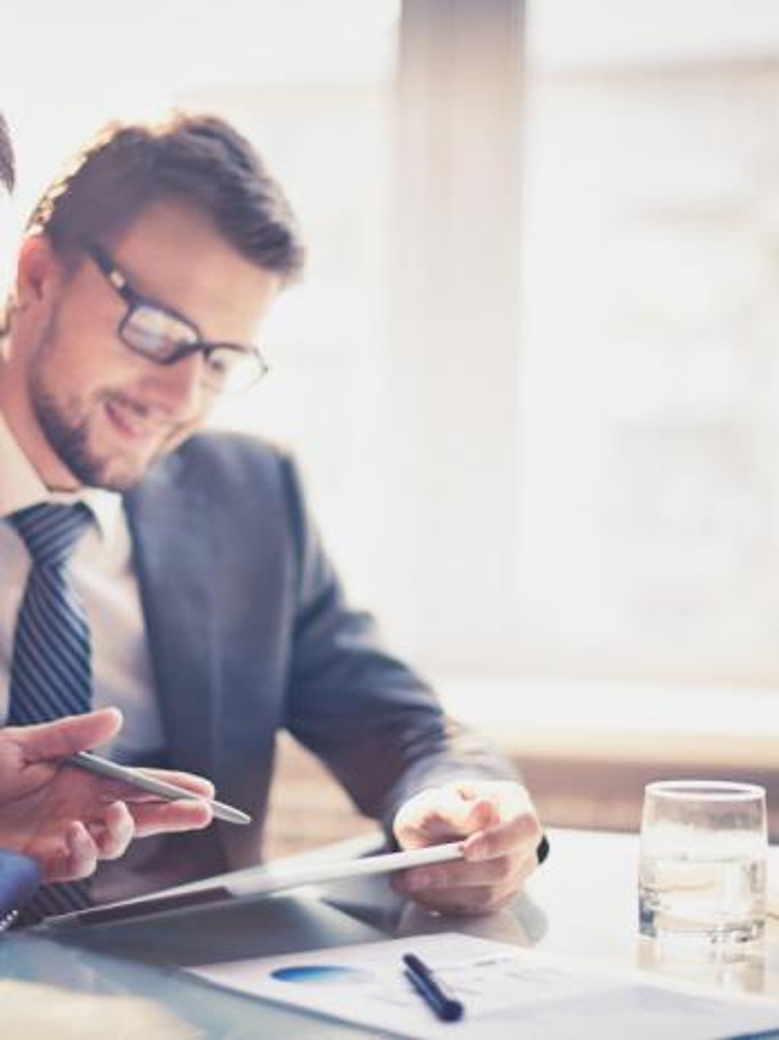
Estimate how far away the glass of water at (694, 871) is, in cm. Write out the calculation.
Edge pixels: (710, 780), (710, 944)
Physical span ≈ 12.0 cm
Span in the image = 944 - 780 = 164 px
Focal length ≈ 1480 px
Distance = focal length * physical span / span in the image = 1480 * 12.0 / 164 = 108.3 cm
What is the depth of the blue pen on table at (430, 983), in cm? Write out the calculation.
Edge pixels: (401, 957), (460, 1021)
Physical span ≈ 5.4 cm
Span in the image = sqrt((460 - 401)^2 + (1021 - 957)^2) = 87 px
Distance = focal length * physical span / span in the image = 1480 * 5.4 / 87 = 91.9 cm
